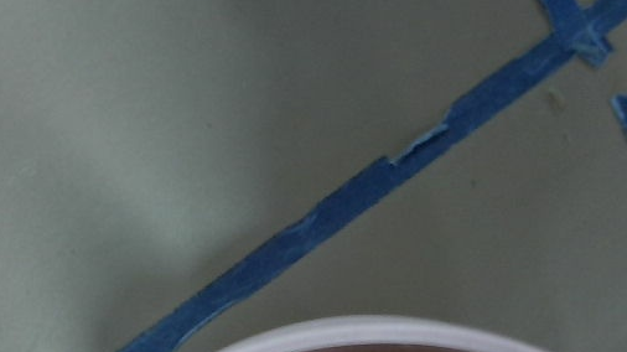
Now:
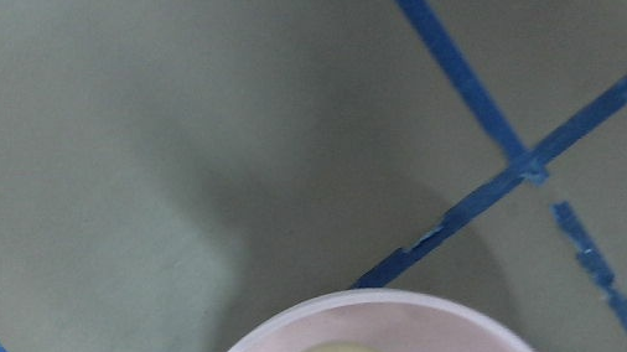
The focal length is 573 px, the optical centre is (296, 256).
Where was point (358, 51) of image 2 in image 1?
out of view
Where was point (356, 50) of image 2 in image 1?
out of view
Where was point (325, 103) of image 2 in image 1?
out of view
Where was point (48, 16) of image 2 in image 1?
out of view
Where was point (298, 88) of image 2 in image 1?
out of view
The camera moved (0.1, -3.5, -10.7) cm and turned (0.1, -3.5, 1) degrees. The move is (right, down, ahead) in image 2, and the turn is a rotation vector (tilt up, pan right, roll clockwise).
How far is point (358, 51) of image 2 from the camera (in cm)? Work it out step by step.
Match in image 1: out of view, so can't triangulate
Estimated depth ≈ 24.5 cm
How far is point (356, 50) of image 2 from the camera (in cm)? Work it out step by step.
Match in image 1: out of view, so can't triangulate
Estimated depth ≈ 24.5 cm
